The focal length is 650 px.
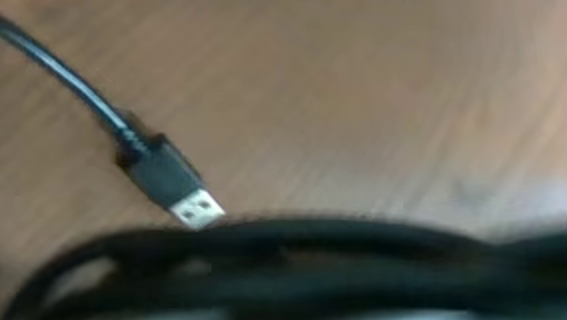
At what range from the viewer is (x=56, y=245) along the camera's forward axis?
0.164 m

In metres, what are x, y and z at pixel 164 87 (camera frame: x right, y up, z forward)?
(-0.037, 0.023, 0.199)

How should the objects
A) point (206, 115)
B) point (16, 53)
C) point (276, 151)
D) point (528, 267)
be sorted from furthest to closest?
point (276, 151)
point (206, 115)
point (16, 53)
point (528, 267)

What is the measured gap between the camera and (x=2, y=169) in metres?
0.152

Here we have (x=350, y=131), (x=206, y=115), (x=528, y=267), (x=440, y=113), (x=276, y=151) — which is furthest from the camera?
(x=440, y=113)

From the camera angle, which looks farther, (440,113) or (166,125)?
(440,113)

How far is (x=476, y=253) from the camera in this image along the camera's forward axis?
0.081 meters

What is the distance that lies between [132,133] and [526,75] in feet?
1.157

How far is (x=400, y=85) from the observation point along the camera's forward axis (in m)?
0.325

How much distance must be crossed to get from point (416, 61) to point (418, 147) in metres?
0.043

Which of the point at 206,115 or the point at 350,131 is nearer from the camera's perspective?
the point at 206,115

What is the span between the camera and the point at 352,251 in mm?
84

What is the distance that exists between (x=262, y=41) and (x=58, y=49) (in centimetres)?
9.0

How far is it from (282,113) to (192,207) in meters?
0.063

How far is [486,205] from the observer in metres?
0.405

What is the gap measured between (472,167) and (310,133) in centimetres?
15.9

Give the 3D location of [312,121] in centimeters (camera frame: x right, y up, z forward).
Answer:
(1.0, 1.5, 26.4)

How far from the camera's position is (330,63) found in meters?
0.276

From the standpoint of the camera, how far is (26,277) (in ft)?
0.513

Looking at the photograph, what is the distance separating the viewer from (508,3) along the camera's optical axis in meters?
0.446

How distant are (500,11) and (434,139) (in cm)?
12.7

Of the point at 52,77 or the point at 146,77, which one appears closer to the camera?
the point at 52,77

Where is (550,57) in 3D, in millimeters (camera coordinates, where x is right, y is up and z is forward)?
(185, 73, 509)
